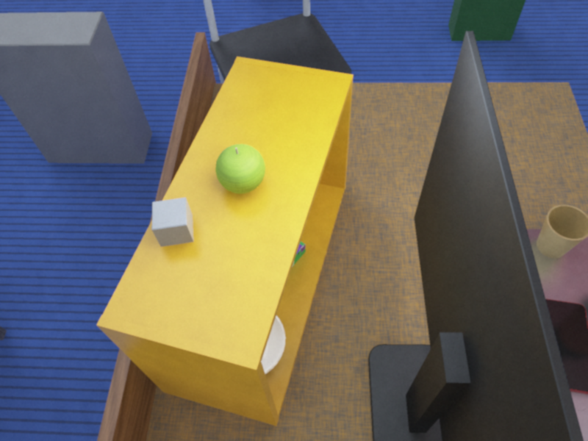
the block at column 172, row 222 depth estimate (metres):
0.597
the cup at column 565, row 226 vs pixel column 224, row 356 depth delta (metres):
0.363
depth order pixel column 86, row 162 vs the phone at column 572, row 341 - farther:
pixel column 86, row 162
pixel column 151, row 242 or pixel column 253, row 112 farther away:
pixel column 253, row 112
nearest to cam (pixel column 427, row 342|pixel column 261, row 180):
pixel column 261, row 180
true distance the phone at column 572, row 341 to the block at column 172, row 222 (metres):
0.669
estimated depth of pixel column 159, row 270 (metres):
0.610
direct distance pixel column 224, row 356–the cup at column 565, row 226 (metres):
0.688
